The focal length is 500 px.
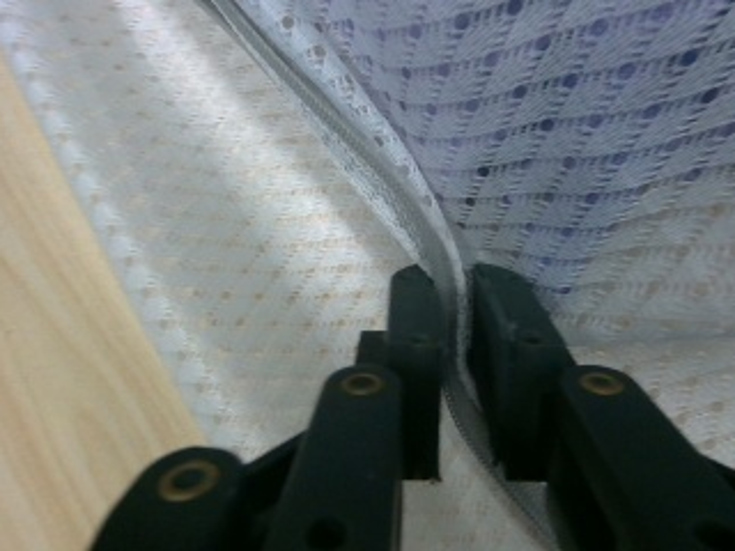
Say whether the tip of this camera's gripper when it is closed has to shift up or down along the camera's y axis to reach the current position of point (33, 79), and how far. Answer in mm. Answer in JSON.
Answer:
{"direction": "up", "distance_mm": 54}

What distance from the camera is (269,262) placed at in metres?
0.12

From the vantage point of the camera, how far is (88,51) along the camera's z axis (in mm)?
127

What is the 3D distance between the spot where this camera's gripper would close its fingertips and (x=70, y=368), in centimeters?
9.3

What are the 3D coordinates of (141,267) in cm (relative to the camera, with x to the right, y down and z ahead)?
(-5.3, -0.2, 12.3)

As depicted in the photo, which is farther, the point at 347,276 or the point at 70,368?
the point at 70,368

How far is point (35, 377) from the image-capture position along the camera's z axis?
0.13 meters

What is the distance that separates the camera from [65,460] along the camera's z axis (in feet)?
0.42

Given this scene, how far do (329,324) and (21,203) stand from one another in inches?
3.37

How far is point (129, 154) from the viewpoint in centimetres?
12.6

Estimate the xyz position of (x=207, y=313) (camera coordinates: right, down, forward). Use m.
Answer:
(-0.038, 0.009, 0.123)

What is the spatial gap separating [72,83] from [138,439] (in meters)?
0.09

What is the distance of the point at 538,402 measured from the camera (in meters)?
0.07

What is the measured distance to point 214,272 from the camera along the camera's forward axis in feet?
0.41

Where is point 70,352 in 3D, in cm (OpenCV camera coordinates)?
(-7.2, 1.9, 12.7)

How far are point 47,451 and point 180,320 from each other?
0.155ft

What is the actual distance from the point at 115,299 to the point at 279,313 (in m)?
0.04

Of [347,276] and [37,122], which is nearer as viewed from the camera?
[347,276]

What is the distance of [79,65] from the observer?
12.6 centimetres

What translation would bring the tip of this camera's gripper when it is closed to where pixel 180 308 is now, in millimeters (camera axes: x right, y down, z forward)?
(-63, 1, 11)

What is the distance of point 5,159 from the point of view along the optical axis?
130 millimetres

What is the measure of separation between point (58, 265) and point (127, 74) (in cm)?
4.9

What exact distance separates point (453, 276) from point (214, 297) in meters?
0.06

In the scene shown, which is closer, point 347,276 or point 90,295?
point 347,276
